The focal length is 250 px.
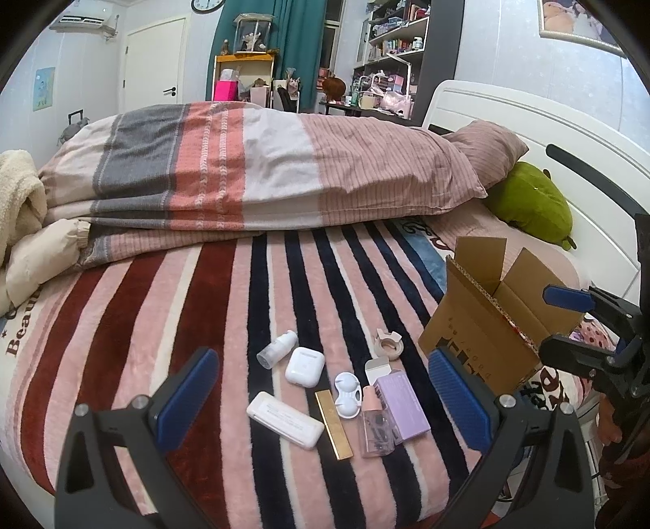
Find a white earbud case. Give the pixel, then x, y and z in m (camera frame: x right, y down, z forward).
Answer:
(305,365), at (-0.023, 0.113, 0.299)

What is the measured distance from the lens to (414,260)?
0.551 meters

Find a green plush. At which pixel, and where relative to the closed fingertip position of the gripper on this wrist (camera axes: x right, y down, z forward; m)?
(532, 203), offset (0.620, -0.249, 0.390)

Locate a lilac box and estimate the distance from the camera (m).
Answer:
[401,402], 0.255 m

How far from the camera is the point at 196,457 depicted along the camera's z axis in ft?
0.616

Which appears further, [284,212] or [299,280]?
[284,212]

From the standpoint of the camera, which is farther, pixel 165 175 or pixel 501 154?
pixel 501 154

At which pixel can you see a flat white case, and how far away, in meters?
[284, 419], 0.237 meters

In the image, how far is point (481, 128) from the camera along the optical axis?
0.523 meters

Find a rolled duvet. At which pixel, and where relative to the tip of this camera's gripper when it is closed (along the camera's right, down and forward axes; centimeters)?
(252, 171), offset (-15.4, -25.9, 35.9)

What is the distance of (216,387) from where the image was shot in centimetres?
26.3

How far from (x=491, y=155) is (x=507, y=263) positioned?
12.55 inches

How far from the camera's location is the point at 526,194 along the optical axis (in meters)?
0.535

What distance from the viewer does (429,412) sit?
10.61 inches

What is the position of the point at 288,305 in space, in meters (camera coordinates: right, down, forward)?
(-0.057, 0.049, 0.395)

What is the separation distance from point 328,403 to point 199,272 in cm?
32.2

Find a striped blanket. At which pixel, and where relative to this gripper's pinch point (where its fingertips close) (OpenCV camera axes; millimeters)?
(252, 318), offset (-108, 29, 232)

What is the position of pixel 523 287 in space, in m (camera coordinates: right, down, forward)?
(0.311, 0.018, 0.297)

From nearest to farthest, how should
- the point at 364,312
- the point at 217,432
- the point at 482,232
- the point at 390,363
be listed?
the point at 217,432
the point at 390,363
the point at 364,312
the point at 482,232

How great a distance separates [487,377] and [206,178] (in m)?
0.584

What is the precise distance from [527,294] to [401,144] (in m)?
0.465

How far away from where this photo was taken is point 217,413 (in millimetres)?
237

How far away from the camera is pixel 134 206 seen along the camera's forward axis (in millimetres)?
387
